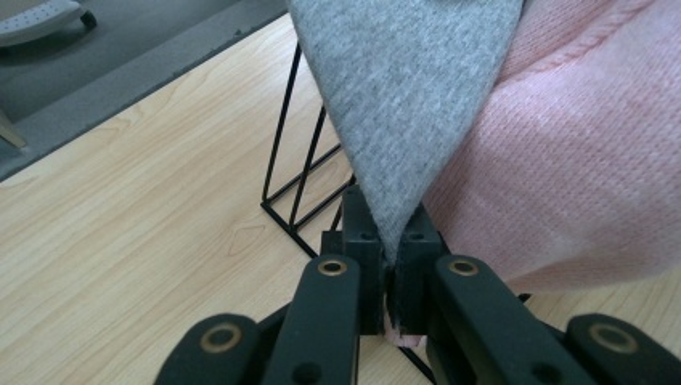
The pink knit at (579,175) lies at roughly 8.3 cm from the camera.
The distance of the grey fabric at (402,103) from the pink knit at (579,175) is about 4.6 cm.
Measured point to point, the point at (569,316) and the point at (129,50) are 156.5 cm apart.
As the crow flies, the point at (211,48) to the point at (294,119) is 118.2 cm.
